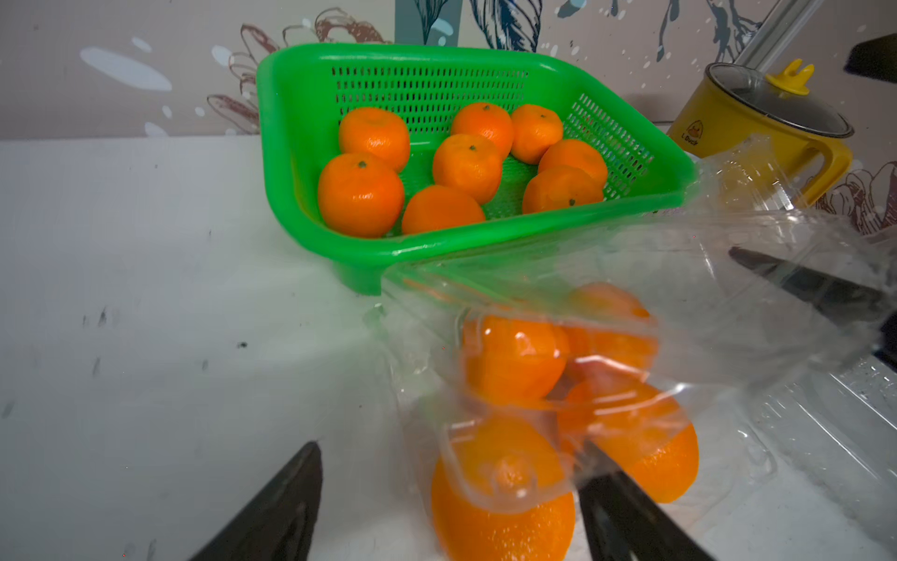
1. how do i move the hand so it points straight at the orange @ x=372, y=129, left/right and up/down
0.073 metres left, 0.067 metres up
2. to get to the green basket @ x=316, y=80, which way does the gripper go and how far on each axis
0.129 metres left, 0.107 metres up, 0.299 metres forward
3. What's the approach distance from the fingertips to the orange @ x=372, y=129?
0.274 metres
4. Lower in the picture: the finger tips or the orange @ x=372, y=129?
the finger tips
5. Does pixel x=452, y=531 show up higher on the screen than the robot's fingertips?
no
